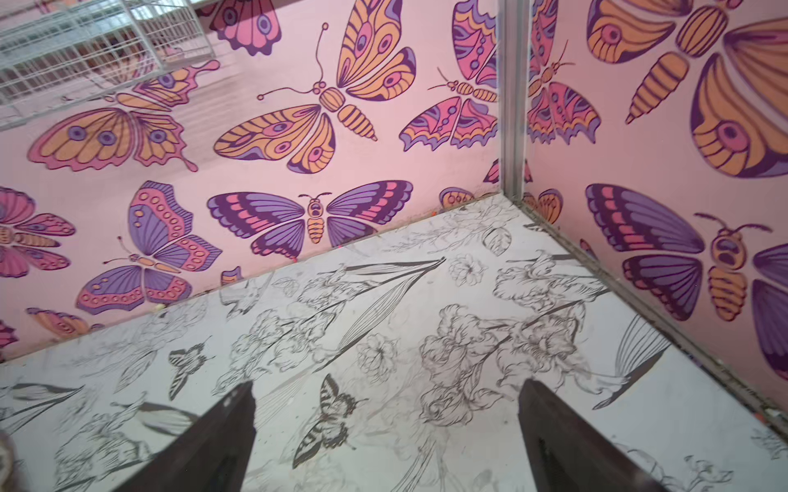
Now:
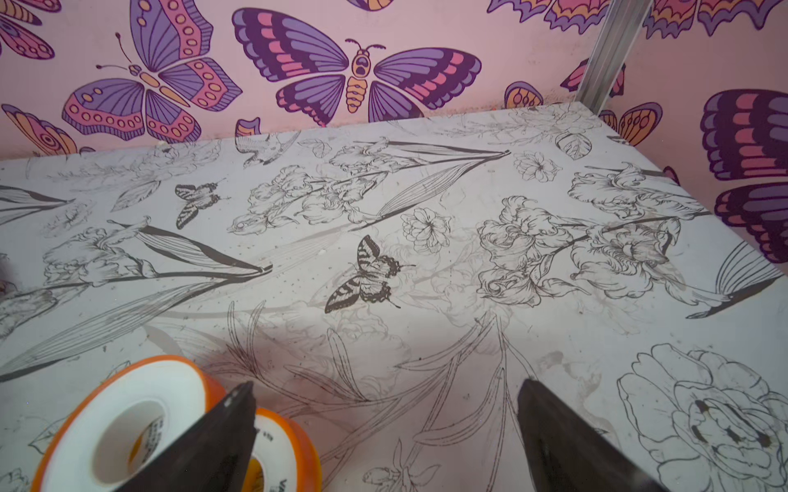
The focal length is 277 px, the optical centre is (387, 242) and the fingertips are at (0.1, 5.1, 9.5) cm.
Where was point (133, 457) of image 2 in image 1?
out of view
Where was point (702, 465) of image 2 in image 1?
out of view
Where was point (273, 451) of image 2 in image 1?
out of view
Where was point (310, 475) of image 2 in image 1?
out of view
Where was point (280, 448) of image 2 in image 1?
out of view
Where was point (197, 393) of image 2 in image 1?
out of view
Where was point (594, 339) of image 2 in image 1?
[517, 449]
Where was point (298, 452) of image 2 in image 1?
out of view
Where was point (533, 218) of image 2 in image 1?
[465, 326]
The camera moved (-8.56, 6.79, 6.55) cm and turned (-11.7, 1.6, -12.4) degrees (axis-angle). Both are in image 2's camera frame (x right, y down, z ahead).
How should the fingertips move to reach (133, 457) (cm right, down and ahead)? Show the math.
Match in image 1: out of view, so can't triangulate
Depth by eye ≈ 14.0 cm
Right of the camera ≈ -12.8 cm
Down from the camera ≈ 10.2 cm
From the fingertips = (right, down, depth) - fingertips = (-12.8, 10.2, 14.0) - (0.1, 5.1, 9.5) = (-12.9, 5.1, 4.5) cm
Is that point where the fingertips would close? no
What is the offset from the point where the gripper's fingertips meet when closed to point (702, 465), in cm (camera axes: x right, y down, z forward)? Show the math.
Match in image 1: out of view, so can't triangulate
Depth by eye ≈ 16.2 cm
Right of the camera ≈ 18.5 cm
Down from the camera ≈ 12.2 cm
From the fingertips = (right, down, depth) - fingertips = (18.5, 12.2, 16.2) - (0.1, 5.1, 9.5) = (18.4, 7.1, 6.7) cm
Is that point where the fingertips would close? no
